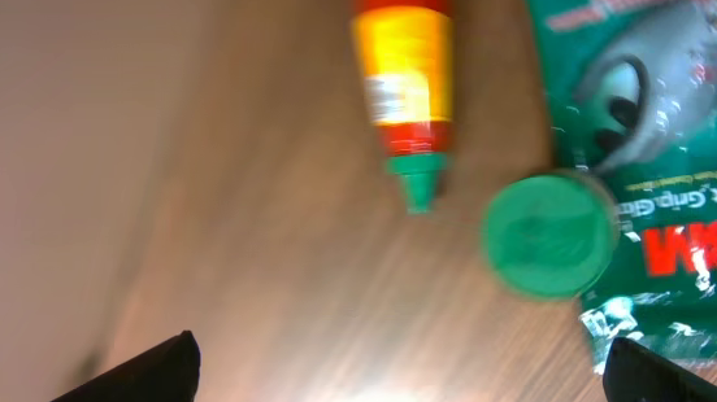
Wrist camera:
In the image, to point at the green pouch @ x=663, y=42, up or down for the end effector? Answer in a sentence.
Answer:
Shift up.
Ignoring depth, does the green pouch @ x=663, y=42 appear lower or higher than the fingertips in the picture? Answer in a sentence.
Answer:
The green pouch @ x=663, y=42 is higher in the picture.
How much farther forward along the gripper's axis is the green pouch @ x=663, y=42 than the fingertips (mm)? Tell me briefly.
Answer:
Around 211 mm to go.
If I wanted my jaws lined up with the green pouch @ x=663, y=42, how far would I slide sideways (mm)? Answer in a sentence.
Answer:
It's 164 mm to the right.
